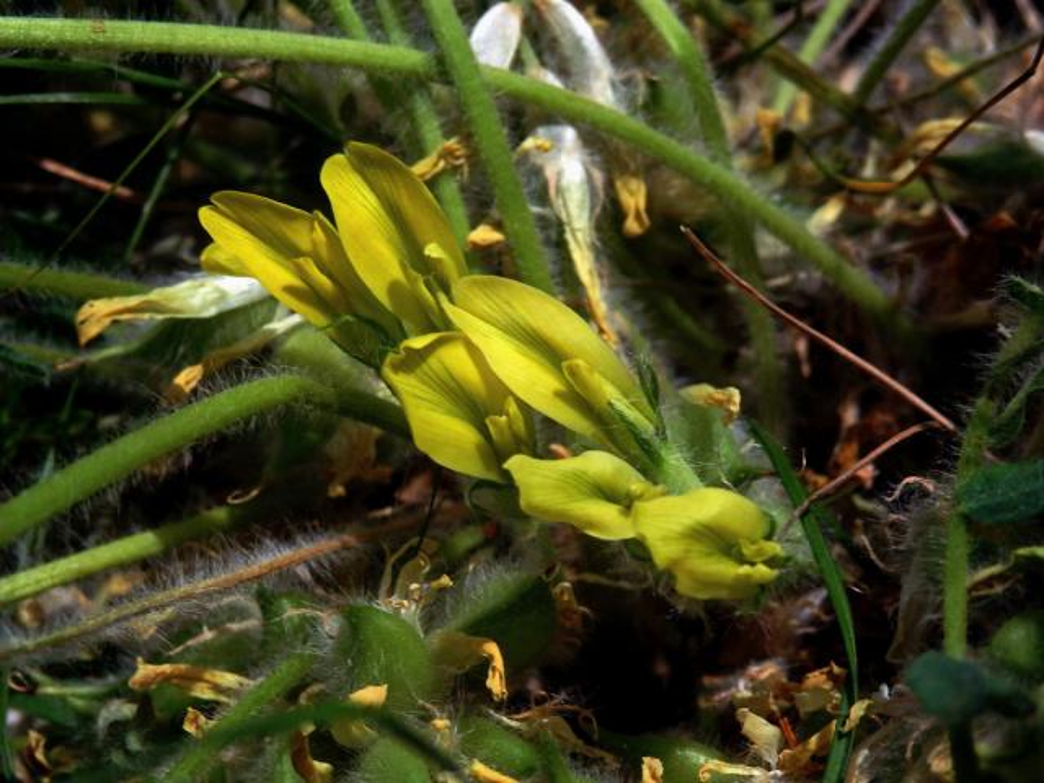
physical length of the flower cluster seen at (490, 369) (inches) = 2
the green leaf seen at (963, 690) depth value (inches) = 6
